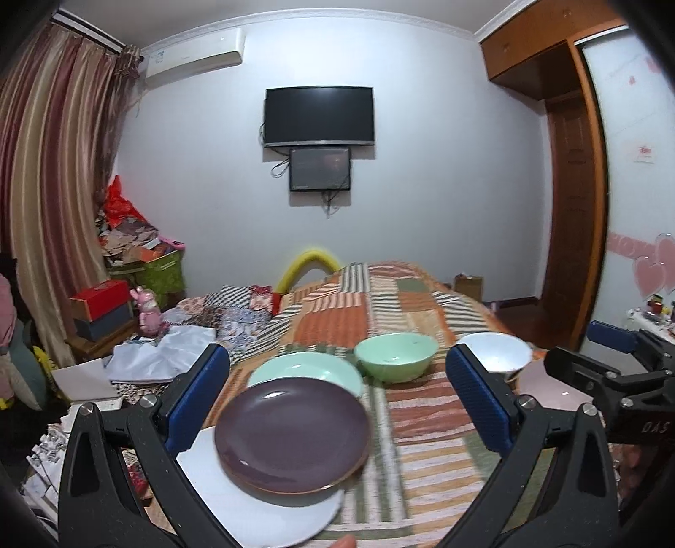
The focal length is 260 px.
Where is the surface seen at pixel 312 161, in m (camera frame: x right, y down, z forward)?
(-0.164, -0.713, 1.552)

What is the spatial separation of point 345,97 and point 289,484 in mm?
1870

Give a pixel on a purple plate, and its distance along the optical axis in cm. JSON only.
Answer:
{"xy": [291, 434], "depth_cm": 28.1}

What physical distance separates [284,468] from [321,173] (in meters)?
1.599

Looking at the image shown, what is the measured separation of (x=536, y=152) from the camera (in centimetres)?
167.7

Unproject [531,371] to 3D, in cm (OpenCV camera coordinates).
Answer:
(30.1, 15.4, 29.8)

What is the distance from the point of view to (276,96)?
1.410 m

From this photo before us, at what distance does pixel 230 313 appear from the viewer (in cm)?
107.1

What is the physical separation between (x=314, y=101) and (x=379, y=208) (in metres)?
0.868

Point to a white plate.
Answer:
(262,506)

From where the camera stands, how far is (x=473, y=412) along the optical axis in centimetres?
7.7

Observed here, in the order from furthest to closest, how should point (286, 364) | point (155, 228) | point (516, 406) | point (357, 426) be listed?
point (155, 228), point (286, 364), point (357, 426), point (516, 406)

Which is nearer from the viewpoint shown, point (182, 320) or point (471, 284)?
point (182, 320)

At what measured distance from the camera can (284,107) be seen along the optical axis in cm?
143.9

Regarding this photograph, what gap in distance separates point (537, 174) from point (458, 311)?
6.858 ft

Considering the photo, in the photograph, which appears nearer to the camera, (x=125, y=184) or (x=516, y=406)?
(x=516, y=406)

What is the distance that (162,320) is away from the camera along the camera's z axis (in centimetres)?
93.6

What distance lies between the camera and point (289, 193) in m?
1.668

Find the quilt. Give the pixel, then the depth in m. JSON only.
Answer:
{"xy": [422, 443], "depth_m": 0.253}

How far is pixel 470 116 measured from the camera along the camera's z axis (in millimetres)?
1579
